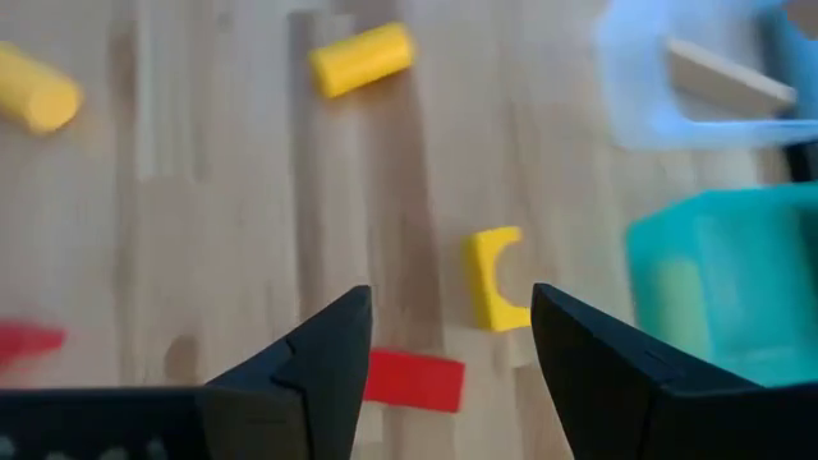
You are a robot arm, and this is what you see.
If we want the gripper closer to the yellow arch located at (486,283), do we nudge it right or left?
Right
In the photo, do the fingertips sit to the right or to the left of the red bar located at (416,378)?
Right
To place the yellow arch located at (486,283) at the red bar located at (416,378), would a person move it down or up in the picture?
Down
